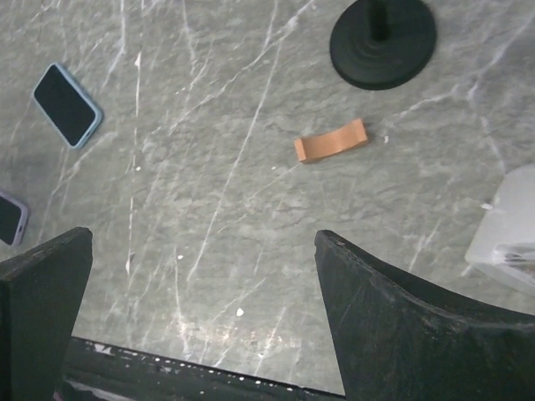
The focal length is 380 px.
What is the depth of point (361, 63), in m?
0.421
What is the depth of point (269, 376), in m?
0.449
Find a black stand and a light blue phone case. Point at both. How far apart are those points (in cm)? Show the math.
Black stand: at (384, 34), depth ≈ 40.2 cm
Light blue phone case: at (78, 145), depth ≈ 59.8 cm
Difference in the image plane ≈ 40.5 cm
Depth difference = 59.8 − 40.2 = 19.6 cm
Total distance = √(difference in the image plane² + depth difference²) = √(40.5² + 19.6²) = 45.0 cm
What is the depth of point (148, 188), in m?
0.546
